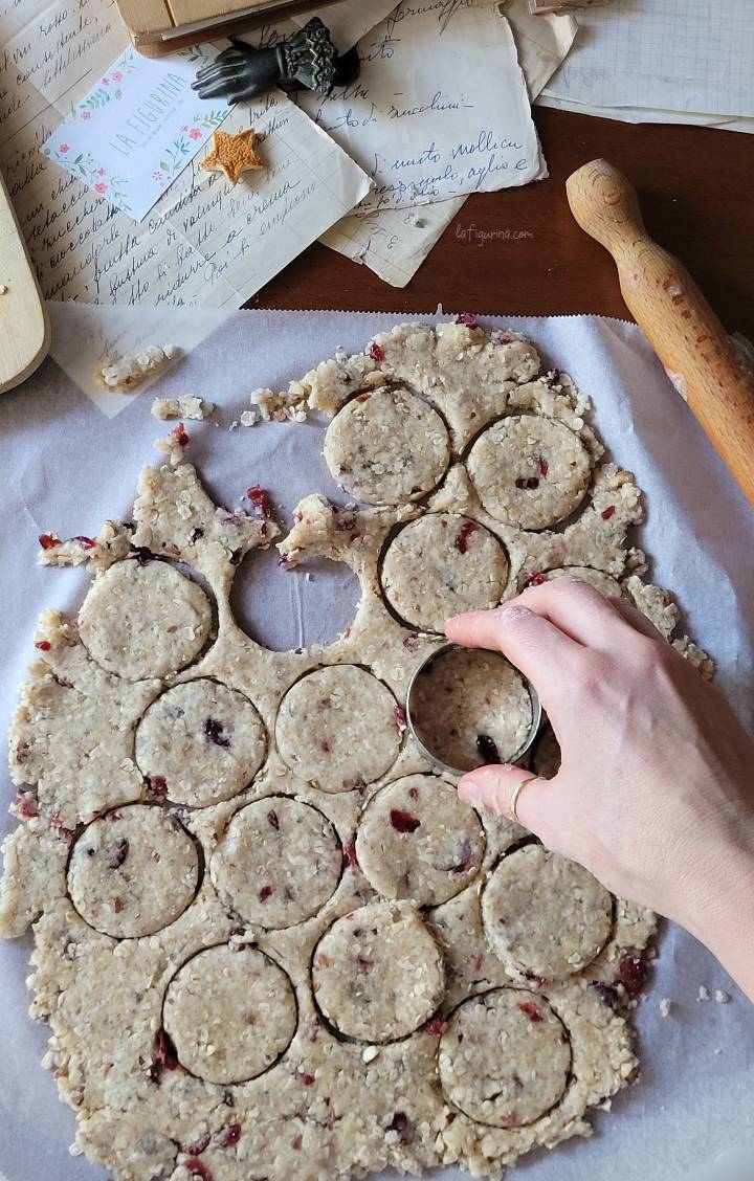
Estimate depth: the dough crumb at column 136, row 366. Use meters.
0.691
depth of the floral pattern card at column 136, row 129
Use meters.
0.710
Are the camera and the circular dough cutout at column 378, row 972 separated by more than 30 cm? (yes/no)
yes
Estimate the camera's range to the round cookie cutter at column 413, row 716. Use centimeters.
66.2
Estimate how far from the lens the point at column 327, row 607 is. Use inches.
27.1
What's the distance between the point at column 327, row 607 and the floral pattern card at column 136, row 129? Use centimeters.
23.9
